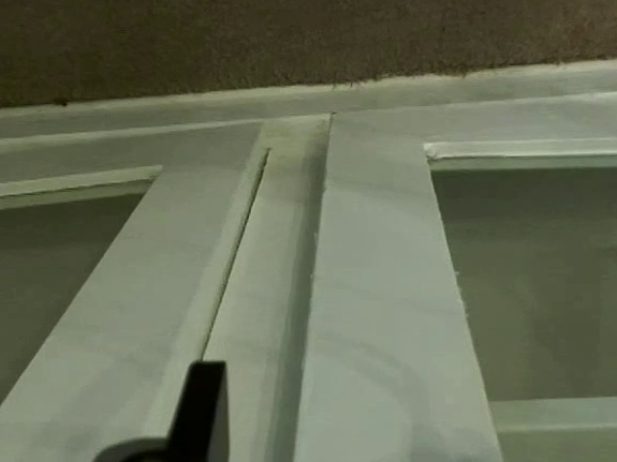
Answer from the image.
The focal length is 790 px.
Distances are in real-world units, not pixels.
the spot at pixel (261,4) → the spot at pixel (281,295) length = 34.6 cm
the spot at pixel (569,132) depth = 49.5 cm
the spot at pixel (299,208) depth = 43.6 cm
